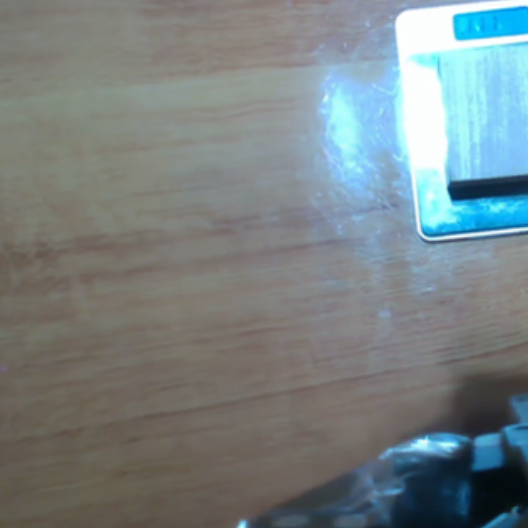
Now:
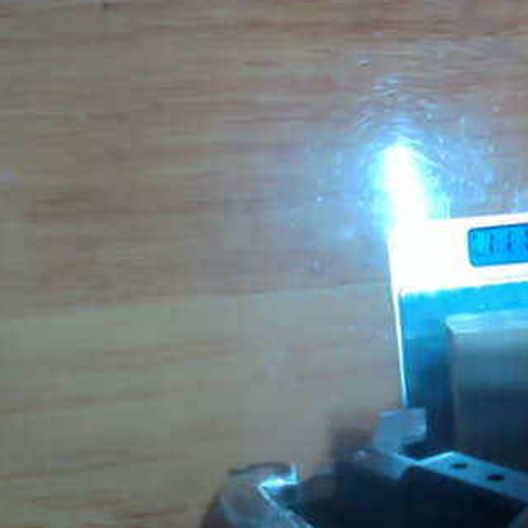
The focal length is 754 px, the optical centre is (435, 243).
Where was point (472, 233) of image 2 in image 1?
[455, 17]
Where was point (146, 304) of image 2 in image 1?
[225, 74]
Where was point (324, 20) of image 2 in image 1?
out of view
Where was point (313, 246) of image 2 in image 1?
[342, 32]
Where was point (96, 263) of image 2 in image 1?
[189, 45]
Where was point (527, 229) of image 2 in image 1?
[495, 15]
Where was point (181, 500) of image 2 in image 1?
[254, 210]
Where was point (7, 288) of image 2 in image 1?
[127, 63]
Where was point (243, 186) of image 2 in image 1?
out of view
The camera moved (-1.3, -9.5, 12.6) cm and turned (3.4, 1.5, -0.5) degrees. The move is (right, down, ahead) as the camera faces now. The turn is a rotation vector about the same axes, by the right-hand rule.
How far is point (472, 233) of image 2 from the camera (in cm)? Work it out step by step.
Match in image 1: (455, 17)
Lens distortion: small
With the camera's turn undone = (455, 17) rotated by (-3.4, -1.5, 0.5) degrees = (437, 65)
Shift in y = 65 - 233 = -168 px
Pixels from centre = 65 - 243 = -178 px
Depth = (focal length * move down - pixels from centre * move ahead) / shift = (754 * (-9.5) - (-178) * 12.6) / (-168) = (-7163 - (-2242.8)) / (-168) = -4920.2 / (-168) = 29.3 cm
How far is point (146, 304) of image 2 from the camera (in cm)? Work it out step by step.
Match in image 1: (225, 74)
Lens distortion: small
With the camera's turn undone = (225, 74) rotated by (-3.4, -1.5, 0.5) degrees = (207, 117)
Shift in y = 117 - 304 = -187 px
Pixels from centre = 117 - 243 = -126 px
Depth = (focal length * move down - pixels from centre * move ahead) / shift = (754 * (-9.5) - (-126) * 12.6) / (-187) = (-7163 - (-1587.6)) / (-187) = -5575.4 / (-187) = 29.8 cm
